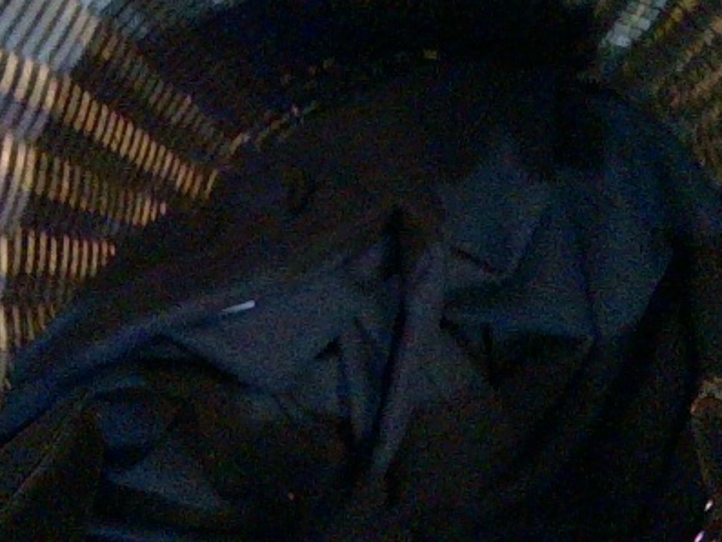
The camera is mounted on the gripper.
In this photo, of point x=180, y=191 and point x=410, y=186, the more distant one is point x=180, y=191.
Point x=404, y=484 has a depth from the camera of 313 mm.
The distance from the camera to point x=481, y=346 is 316 mm.
